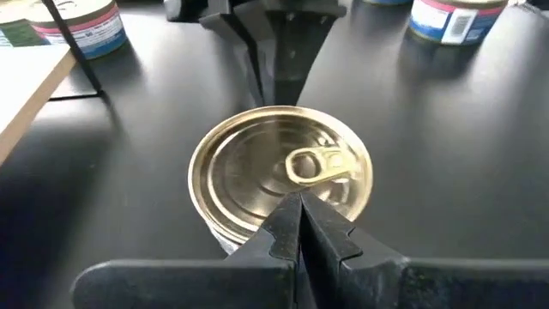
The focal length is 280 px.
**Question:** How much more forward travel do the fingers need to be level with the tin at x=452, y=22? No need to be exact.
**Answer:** The tin at x=452, y=22 is 20 centimeters ahead.

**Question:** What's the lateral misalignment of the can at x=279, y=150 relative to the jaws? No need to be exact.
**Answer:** 1 centimeter left or so.

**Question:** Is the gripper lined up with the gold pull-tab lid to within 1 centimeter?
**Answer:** No

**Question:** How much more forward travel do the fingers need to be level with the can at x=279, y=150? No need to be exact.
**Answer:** 3 centimeters.

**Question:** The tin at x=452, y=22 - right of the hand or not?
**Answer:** Yes

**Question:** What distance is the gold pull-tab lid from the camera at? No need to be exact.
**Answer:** Somewhere near 13 centimeters.

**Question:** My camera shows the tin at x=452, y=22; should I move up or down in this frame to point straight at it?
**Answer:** Shift up.

